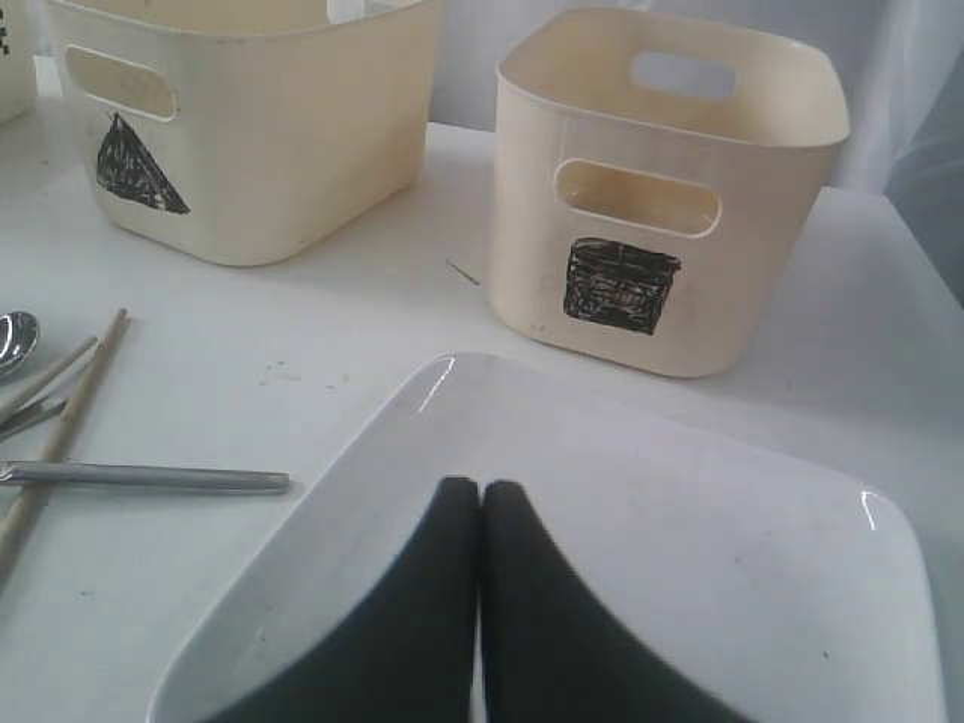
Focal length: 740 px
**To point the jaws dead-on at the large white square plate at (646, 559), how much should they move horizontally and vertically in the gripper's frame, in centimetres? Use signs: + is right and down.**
(7, 13)

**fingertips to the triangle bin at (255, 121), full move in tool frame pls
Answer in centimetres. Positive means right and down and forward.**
(-12, -4, 33)

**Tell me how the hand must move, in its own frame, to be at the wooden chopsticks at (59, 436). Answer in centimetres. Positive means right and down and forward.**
(-19, 9, 20)

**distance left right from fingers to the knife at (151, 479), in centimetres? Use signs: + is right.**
-14

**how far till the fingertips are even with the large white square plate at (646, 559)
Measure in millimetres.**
161

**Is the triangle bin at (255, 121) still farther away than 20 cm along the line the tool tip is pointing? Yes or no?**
yes

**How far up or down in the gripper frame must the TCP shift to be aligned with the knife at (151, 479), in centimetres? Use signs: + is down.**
10

